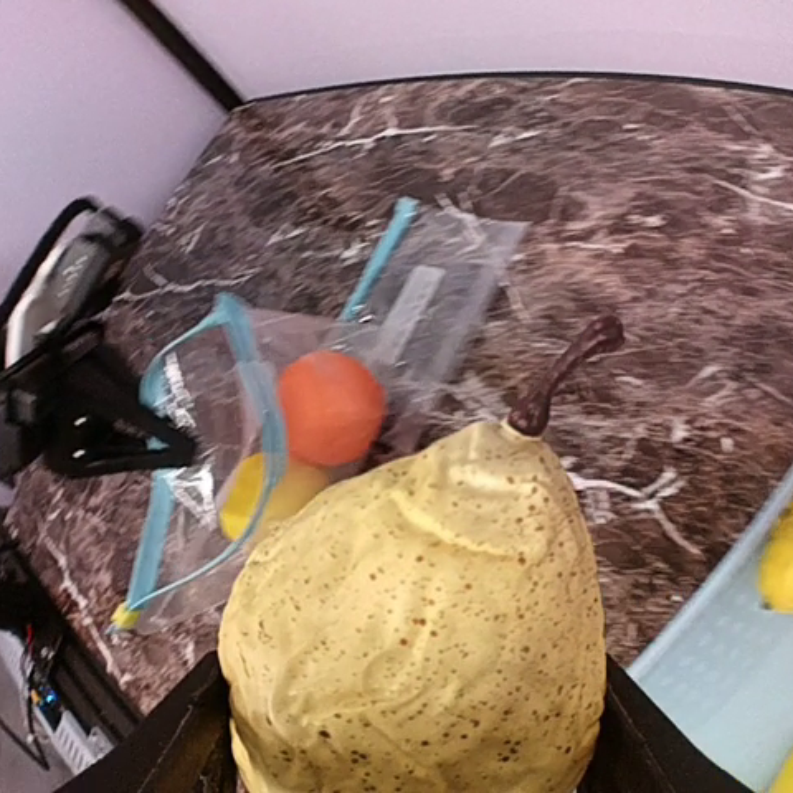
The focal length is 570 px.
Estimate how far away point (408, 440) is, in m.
0.399
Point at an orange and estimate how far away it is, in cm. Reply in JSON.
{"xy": [331, 397], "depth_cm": 34.3}
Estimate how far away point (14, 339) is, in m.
0.238
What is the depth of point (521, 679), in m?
0.063
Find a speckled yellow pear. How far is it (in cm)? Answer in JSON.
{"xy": [412, 635], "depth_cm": 6.3}
